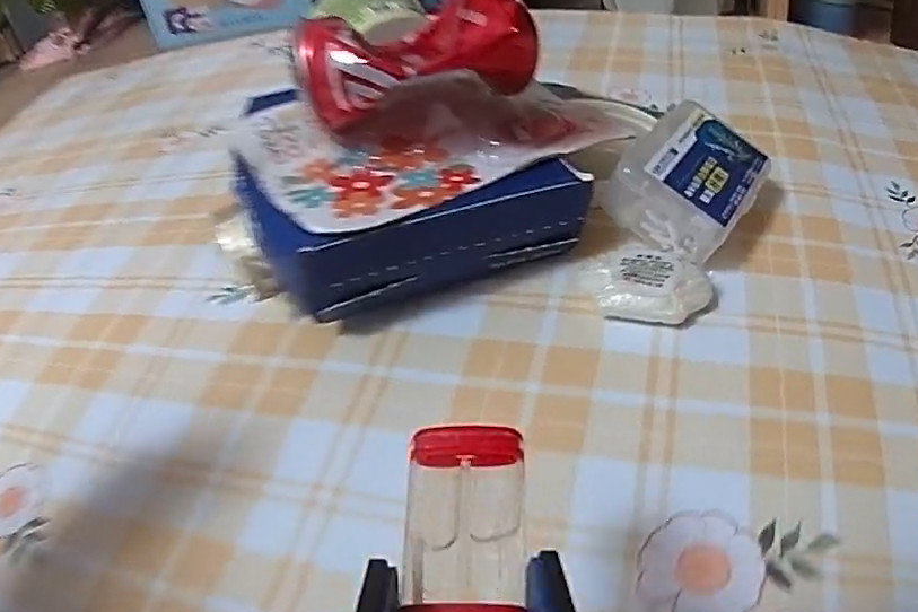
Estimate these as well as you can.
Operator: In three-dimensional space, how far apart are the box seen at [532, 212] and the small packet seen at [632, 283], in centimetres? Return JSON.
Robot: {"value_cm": 4.8}
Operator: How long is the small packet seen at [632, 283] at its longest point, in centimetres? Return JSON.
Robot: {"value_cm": 5.2}
